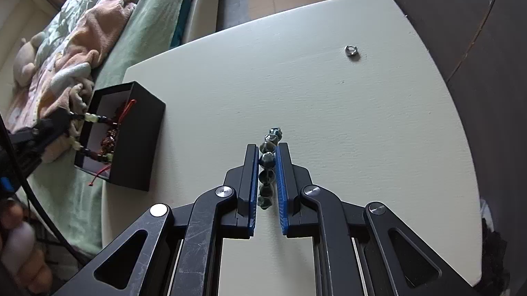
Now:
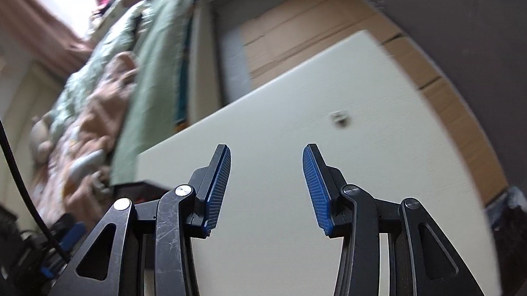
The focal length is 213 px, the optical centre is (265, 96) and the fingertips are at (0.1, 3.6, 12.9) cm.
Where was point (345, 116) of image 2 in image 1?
[355, 51]
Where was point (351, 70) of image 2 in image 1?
[366, 17]
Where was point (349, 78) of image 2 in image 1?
[364, 22]
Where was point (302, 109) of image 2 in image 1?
[312, 39]
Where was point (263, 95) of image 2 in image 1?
[271, 22]
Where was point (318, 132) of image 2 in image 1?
[325, 61]
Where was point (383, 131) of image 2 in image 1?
[391, 73]
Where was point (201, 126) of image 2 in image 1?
[202, 42]
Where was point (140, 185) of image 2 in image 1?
[125, 90]
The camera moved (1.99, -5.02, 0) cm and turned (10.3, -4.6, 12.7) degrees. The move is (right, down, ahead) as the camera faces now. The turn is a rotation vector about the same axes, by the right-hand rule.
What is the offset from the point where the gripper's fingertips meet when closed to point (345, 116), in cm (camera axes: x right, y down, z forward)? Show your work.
Match in image 1: (355, 51)
Lens distortion: too large to triangulate
Depth ≈ 20.0 cm
Right of the camera ≈ 7.9 cm
Down from the camera ≈ 2.0 cm
Offset = (right, down, depth) - fingertips = (7.9, 2.0, 20.0) - (0.1, 3.6, 12.9) = (7.8, -1.6, 7.1) cm
Would closing now pinch that exact spot? no
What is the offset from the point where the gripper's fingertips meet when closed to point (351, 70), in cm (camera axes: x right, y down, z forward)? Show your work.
Match in image 1: (366, 17)
Lens distortion: too large to triangulate
Depth ≈ 22.2 cm
Right of the camera ≈ 9.6 cm
Down from the camera ≈ -2.9 cm
Offset = (right, down, depth) - fingertips = (9.6, -2.9, 22.2) - (0.1, 3.6, 12.9) = (9.5, -6.5, 9.3) cm
Would closing now pinch that exact spot? no
